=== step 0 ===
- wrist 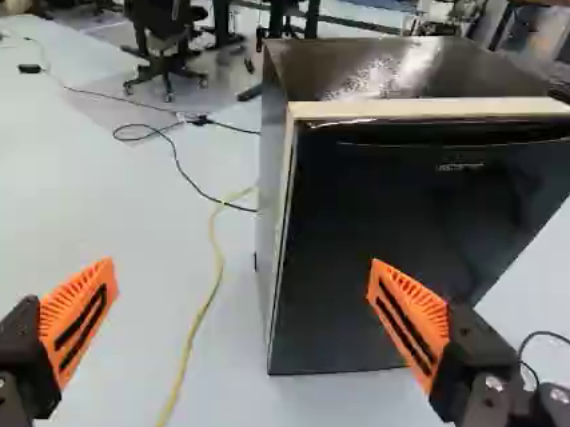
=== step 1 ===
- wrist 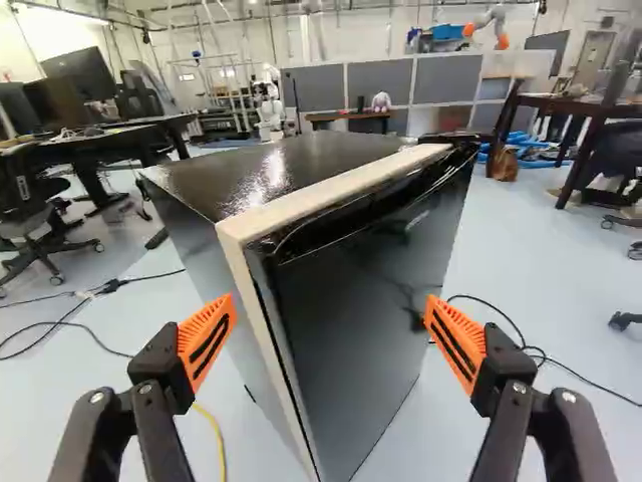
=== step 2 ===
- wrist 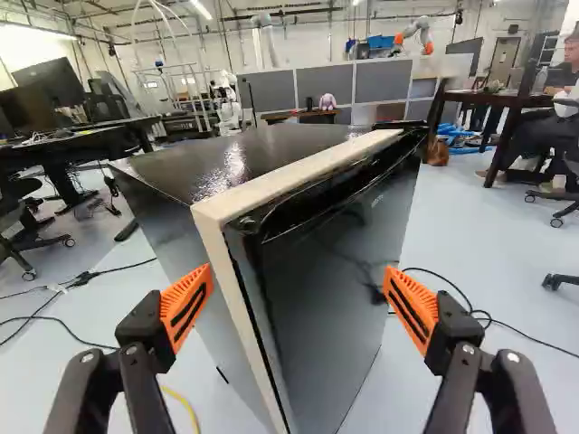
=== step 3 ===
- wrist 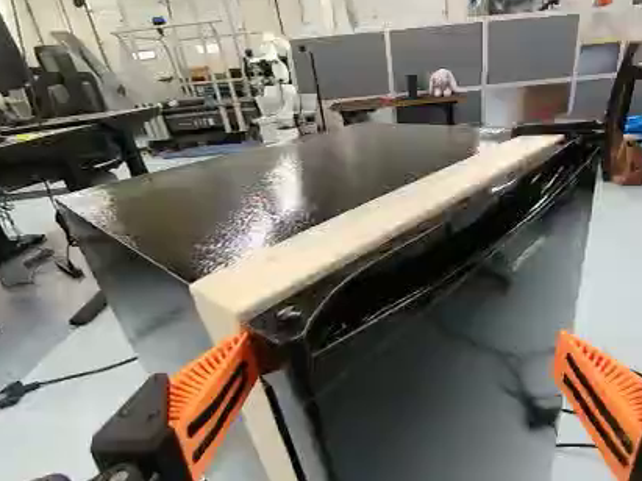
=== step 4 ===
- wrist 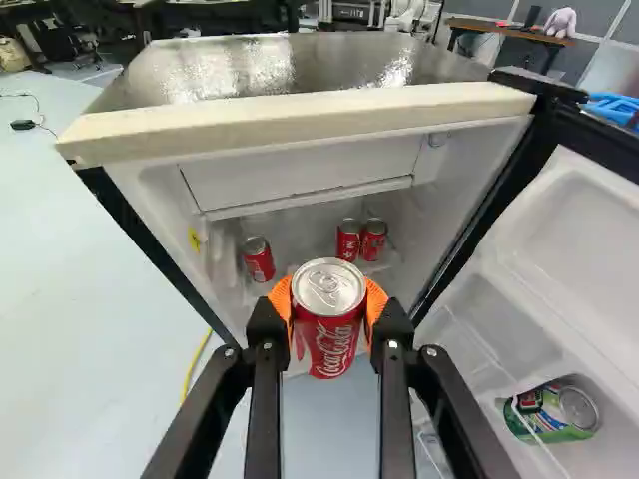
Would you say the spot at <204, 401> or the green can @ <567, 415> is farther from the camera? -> The green can @ <567, 415>
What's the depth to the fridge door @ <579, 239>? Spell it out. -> Two hundred fifty-six millimetres
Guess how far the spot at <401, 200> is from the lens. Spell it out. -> Five hundred thirty-four millimetres
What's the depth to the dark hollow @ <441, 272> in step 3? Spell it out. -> Two hundred nineteen millimetres
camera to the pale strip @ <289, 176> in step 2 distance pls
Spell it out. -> Two hundred forty-two millimetres
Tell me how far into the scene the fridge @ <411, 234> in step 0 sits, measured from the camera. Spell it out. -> Five hundred seventy-five millimetres
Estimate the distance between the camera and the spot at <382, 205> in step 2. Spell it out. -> Three hundred forty-eight millimetres
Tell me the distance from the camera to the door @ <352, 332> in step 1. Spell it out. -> Three hundred twenty-nine millimetres
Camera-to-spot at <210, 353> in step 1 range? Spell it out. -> One hundred forty-four millimetres
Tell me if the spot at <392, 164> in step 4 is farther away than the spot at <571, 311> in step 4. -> Yes
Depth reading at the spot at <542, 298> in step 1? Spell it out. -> One thousand one hundred sixty-nine millimetres
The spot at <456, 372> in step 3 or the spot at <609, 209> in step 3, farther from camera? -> The spot at <609, 209> in step 3
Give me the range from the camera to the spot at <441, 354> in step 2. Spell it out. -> One hundred ten millimetres
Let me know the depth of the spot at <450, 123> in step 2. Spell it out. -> Three thousand five hundred sixteen millimetres
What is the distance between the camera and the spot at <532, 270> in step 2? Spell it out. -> One thousand one hundred thirty millimetres
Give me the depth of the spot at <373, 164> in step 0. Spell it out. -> Four hundred sixty-one millimetres
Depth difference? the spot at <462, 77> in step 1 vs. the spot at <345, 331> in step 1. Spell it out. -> Two thousand seven hundred thirty-one millimetres
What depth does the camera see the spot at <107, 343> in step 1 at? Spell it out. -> One thousand seventy millimetres
